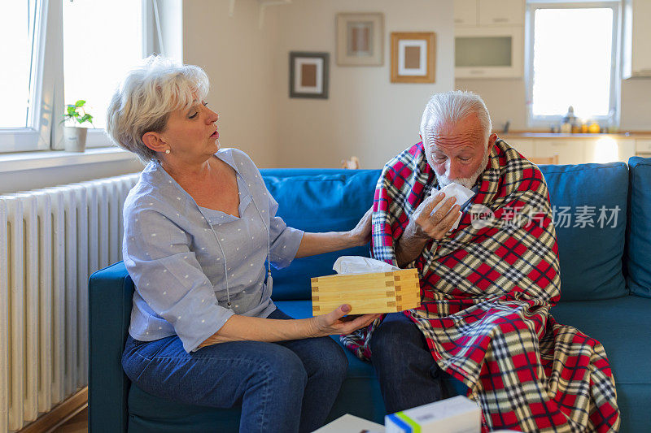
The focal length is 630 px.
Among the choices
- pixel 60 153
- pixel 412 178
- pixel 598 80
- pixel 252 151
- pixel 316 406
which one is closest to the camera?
pixel 316 406

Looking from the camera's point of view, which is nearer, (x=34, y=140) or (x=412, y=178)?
(x=412, y=178)

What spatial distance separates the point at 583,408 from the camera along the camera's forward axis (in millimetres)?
1506

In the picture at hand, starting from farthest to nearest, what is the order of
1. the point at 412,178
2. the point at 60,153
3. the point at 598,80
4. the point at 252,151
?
the point at 598,80
the point at 252,151
the point at 60,153
the point at 412,178

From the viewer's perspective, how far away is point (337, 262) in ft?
5.52

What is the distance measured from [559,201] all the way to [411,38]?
134 inches

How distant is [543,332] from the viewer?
1.71 metres

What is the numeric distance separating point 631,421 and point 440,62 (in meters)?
4.10

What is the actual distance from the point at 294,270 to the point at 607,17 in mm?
5930

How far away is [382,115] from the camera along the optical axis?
538cm

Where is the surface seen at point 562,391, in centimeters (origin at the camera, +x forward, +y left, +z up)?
(154, -58, -43)

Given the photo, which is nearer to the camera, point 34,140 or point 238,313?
point 238,313

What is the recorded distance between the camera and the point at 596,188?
2199mm

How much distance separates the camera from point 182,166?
172 centimetres

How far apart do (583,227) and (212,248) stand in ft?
4.24

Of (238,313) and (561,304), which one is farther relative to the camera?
(561,304)

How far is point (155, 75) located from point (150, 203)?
340 mm

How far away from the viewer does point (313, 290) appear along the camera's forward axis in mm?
1503

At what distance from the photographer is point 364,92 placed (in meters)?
5.36

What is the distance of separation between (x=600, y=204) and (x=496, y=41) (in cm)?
475

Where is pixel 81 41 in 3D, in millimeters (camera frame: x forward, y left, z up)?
(2660, 1029, 739)

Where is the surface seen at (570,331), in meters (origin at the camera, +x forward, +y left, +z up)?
(1.68, -0.66, -0.31)

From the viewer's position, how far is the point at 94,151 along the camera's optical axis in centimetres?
256
